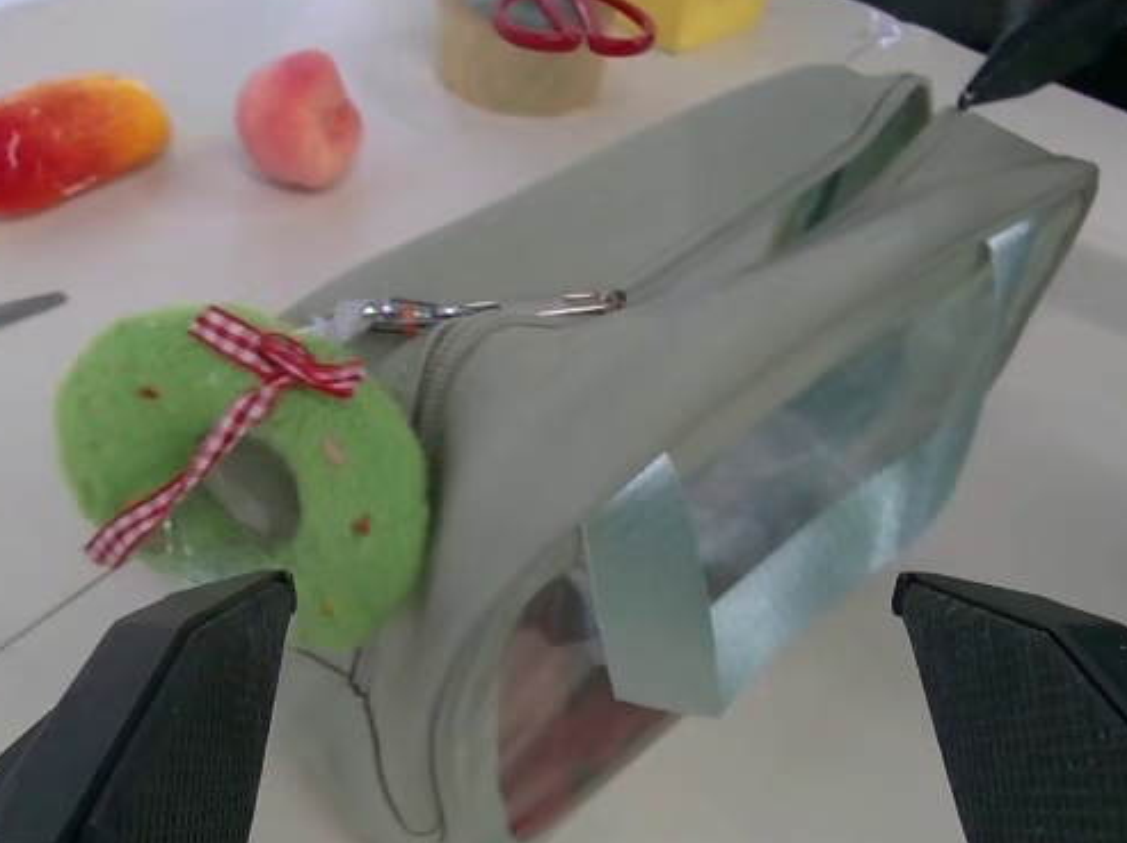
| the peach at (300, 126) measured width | 5 centimeters |
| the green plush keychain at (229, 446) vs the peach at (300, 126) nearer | the green plush keychain |
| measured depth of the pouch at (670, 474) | 17 centimeters |
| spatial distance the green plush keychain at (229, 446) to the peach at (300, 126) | 32 centimeters |
